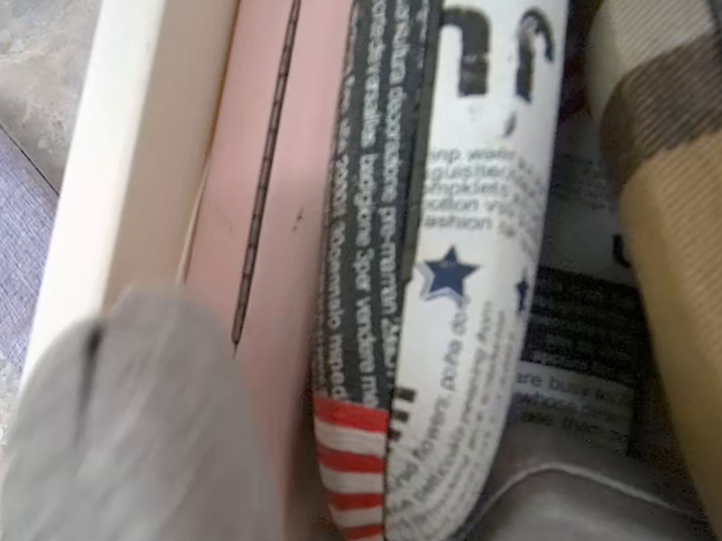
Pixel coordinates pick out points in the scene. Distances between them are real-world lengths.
What distance separates point (143, 35) from point (385, 77)? Round it. -> ~4 cm
Quick one: depth of point (412, 39)? Round it. -> ~13 cm
Camera distance of point (595, 116)? Round it. -> ~14 cm
Quick check: how far is point (595, 116) from point (701, 245)? Round it. -> ~3 cm
What's the distance to point (461, 493) from the camera position? Round it. -> ~11 cm
What distance separates point (461, 493) from point (412, 39)? Round it. -> ~7 cm
Can you tell how far point (703, 520) is from the camera? Round it. -> ~14 cm
Distance of point (701, 245) from the lens? Round it. -> ~12 cm
